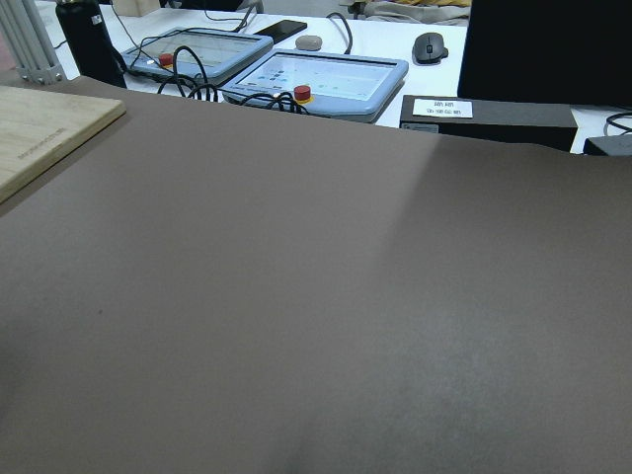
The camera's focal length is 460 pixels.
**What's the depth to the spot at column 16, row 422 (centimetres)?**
29.5 centimetres

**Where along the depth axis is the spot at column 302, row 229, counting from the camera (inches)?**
16.5 inches

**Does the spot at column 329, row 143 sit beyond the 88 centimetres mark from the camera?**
no

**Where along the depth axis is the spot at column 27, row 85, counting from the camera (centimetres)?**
69.1 centimetres

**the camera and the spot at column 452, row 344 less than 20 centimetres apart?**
no

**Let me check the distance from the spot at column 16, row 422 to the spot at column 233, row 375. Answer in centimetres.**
14.2 centimetres

